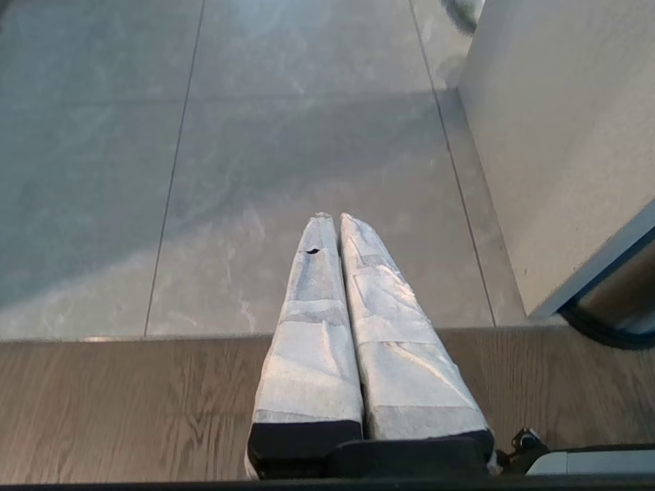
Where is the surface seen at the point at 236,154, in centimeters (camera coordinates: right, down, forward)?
(-20.6, -20.4, 98.4)

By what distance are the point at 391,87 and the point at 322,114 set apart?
19.9 cm

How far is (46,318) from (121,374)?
0.19 m

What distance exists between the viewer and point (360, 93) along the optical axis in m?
1.10

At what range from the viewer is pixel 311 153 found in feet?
3.25

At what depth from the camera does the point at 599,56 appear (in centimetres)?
59.0

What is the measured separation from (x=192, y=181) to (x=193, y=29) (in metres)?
0.57

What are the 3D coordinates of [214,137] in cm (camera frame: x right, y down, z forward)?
(-26.3, -25.0, 101.1)

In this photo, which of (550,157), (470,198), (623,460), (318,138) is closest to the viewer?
(623,460)

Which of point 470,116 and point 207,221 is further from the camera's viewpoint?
point 470,116

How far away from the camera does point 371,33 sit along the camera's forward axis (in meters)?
1.24

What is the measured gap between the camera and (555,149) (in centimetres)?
69.6

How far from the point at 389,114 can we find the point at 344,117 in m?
0.11

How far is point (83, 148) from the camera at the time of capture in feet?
3.21

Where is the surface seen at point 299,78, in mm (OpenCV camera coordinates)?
(-73, -425, 1131)

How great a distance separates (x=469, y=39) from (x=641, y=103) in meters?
0.82

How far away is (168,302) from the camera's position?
0.78 meters

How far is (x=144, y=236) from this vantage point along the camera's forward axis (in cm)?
85.7

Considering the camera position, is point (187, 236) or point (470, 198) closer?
point (187, 236)

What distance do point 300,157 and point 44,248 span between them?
1.825 feet

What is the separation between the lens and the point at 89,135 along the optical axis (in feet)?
3.29

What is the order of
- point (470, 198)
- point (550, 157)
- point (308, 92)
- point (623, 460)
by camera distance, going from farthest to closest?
point (308, 92)
point (470, 198)
point (550, 157)
point (623, 460)

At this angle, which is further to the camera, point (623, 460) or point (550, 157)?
point (550, 157)
